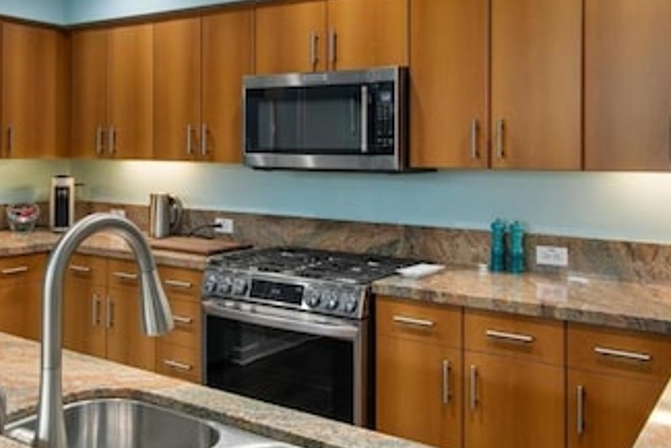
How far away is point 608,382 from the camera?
2.69m

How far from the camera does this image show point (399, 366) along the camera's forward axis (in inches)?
119

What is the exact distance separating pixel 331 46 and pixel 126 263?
4.99 ft

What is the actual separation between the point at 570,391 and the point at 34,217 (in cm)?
308

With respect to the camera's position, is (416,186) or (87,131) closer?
(416,186)

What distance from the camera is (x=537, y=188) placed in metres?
3.37

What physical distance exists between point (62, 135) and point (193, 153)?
1025 millimetres

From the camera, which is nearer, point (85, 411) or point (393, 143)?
point (85, 411)

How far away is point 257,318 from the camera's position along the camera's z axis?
10.5 feet

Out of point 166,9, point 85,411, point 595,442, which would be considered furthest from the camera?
point 166,9

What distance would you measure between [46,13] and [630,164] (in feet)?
10.4

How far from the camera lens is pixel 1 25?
3.92 meters

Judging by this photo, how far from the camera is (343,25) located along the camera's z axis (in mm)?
3421

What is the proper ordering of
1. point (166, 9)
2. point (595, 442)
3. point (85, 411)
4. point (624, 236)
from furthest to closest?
point (166, 9) → point (624, 236) → point (595, 442) → point (85, 411)

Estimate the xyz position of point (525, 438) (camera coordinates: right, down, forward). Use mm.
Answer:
(640, 740, 2837)

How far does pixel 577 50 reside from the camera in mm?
2976

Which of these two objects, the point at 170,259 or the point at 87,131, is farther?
the point at 87,131

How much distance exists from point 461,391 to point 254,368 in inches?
35.2

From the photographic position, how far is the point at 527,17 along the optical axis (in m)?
3.05

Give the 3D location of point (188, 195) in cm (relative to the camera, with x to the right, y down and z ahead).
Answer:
(-86, -17, 433)

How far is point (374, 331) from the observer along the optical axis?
9.97 feet

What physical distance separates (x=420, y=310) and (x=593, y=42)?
3.90 ft

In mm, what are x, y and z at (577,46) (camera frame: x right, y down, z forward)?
(890, -675, 2975)
